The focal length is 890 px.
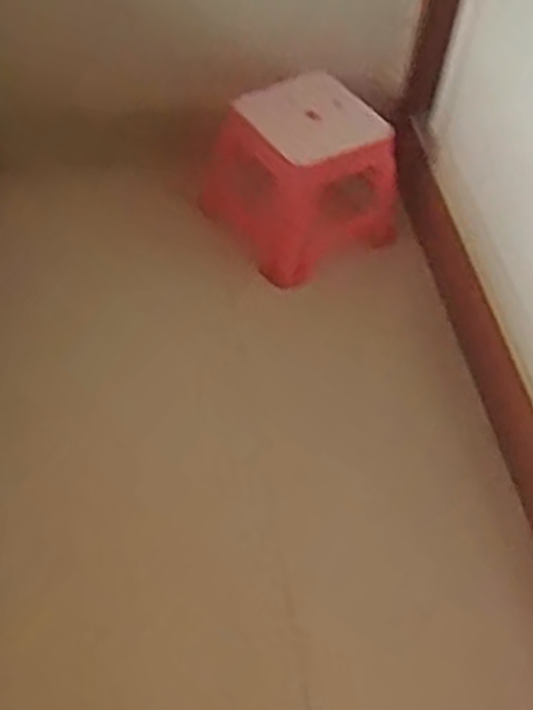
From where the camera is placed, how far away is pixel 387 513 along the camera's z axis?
5.590ft

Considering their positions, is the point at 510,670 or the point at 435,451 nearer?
the point at 510,670

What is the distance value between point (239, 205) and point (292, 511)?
64.0 cm

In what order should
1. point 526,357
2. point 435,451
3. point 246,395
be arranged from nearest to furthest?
point 526,357 → point 435,451 → point 246,395

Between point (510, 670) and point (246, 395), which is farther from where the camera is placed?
point (246, 395)

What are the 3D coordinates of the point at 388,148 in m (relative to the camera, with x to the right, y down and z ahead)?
(0.235, -0.395, 1.755)

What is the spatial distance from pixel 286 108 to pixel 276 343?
1.517 feet

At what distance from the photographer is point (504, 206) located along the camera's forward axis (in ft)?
4.945

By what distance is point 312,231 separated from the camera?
1.773m

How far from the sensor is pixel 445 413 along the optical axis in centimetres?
167.1

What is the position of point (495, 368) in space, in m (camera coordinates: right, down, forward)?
(0.405, 0.024, 1.588)

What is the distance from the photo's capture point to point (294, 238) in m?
1.775

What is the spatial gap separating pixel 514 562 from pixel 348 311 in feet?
1.906

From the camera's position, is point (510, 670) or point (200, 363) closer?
point (510, 670)

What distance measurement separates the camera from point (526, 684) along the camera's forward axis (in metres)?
1.485

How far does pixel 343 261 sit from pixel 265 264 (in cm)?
16.3

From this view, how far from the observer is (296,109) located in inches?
67.90

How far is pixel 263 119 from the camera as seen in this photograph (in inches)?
67.86

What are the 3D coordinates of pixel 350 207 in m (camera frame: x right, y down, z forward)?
(0.167, -0.292, 1.811)

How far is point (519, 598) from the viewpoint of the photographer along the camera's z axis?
1.539 metres

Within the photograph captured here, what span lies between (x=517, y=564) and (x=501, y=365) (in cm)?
35.9

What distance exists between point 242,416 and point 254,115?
0.598m

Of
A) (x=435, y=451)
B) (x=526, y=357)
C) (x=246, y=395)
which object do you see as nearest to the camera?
(x=526, y=357)
